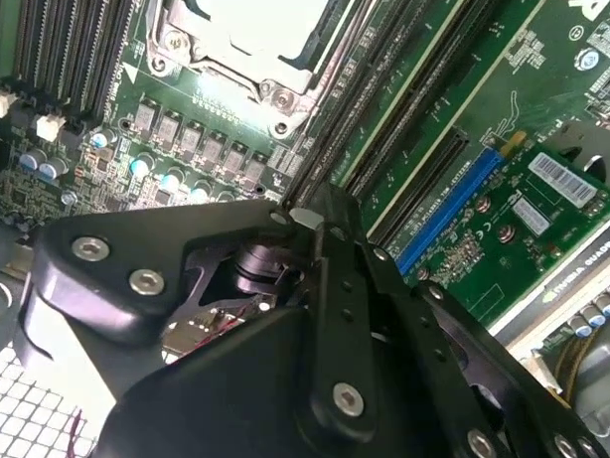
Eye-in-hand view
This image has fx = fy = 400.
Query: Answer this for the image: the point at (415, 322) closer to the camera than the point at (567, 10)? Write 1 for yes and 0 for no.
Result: 1
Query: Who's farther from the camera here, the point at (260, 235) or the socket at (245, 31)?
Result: the socket at (245, 31)
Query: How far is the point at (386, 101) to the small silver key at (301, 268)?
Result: small silver key not visible
